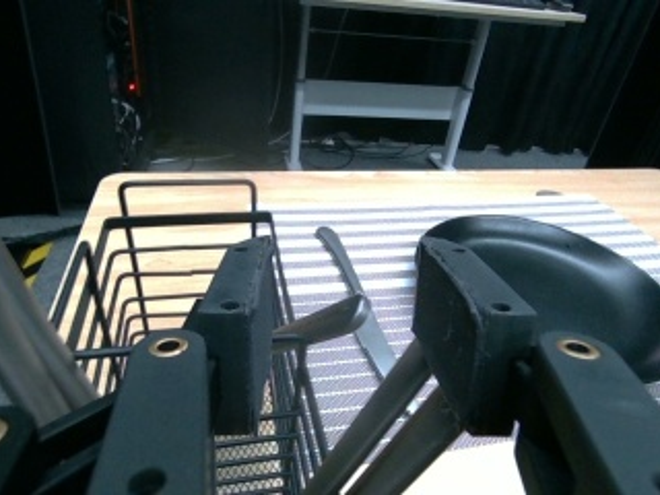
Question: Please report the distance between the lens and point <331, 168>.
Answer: 200.9cm

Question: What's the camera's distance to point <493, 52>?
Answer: 212.1cm

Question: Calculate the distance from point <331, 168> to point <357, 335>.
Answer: 172.1cm

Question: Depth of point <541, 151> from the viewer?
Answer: 251.4cm

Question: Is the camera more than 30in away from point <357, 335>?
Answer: no

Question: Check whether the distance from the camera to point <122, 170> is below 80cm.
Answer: no

